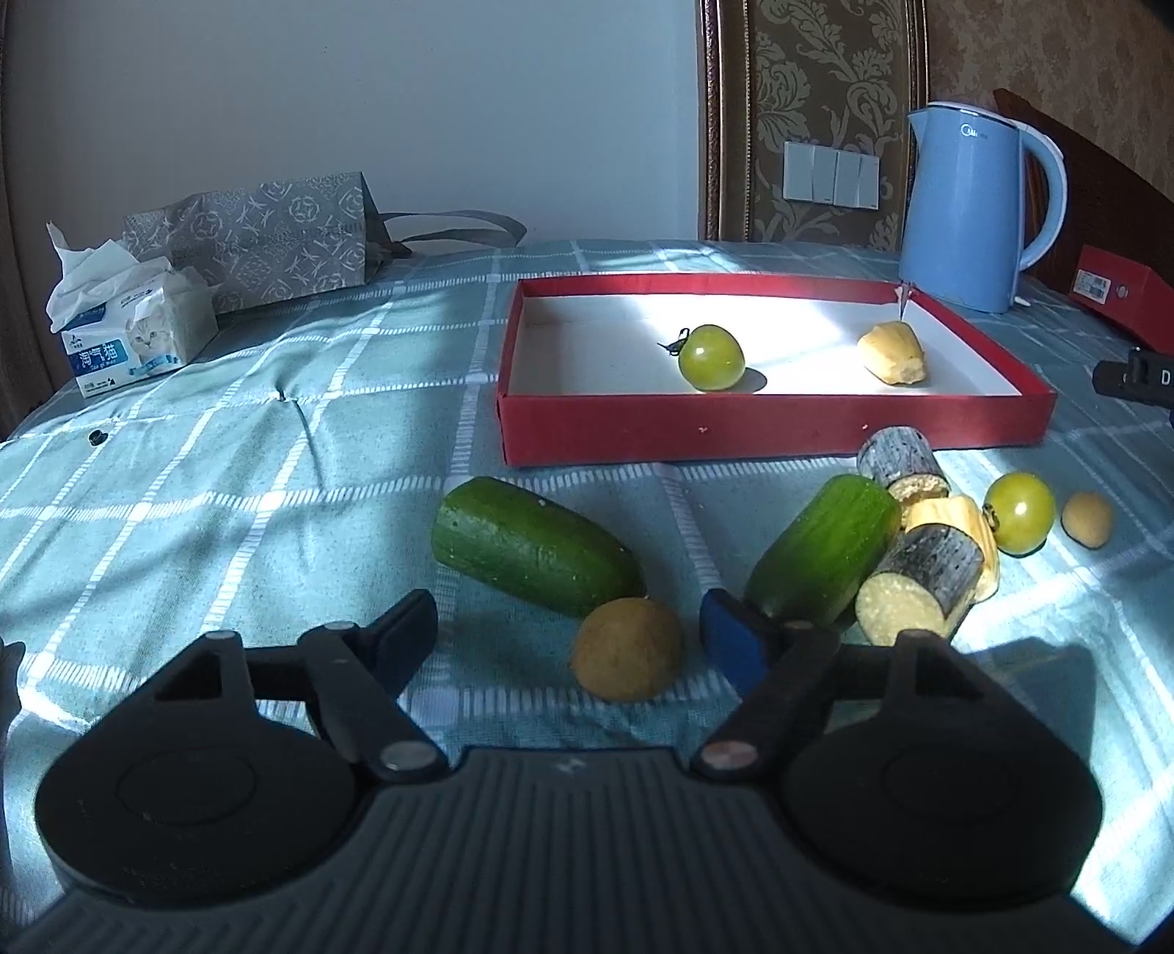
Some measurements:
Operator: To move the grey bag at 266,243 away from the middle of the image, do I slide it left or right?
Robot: Left
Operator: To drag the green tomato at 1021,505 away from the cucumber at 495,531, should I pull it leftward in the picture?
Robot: No
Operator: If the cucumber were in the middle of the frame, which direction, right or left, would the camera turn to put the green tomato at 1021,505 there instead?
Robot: Right
